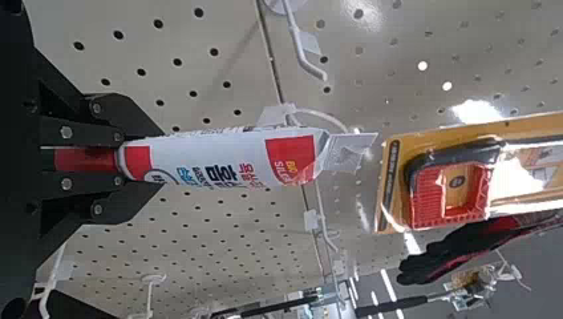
I'm wondering how far pixel (430, 122) is from the white hook @ (303, 56). Answer: roughly 223 millimetres
Between pixel (499, 36) and the white hook @ (303, 56), which is at greater depth? Answer: pixel (499, 36)
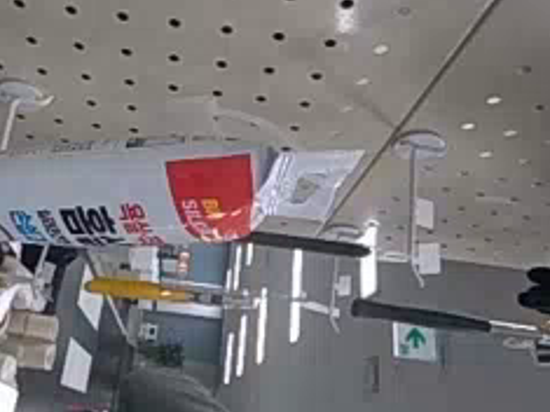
I'm wondering how far pixel (382, 364) is from pixel (324, 392). Answer: roughly 444 millimetres
Between pixel (38, 50) and pixel (382, 364), which is at greater depth? Answer: pixel (382, 364)
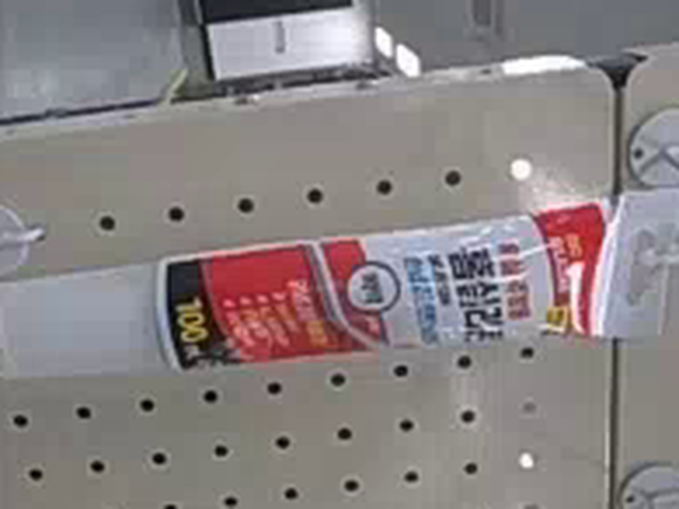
I'm wondering how far pixel (301, 109) is from the red glue tube @ (391, 298). Answer: roughly 112 millimetres
Between pixel (374, 381) and pixel (57, 291), which is at greater depth? Answer: pixel (374, 381)
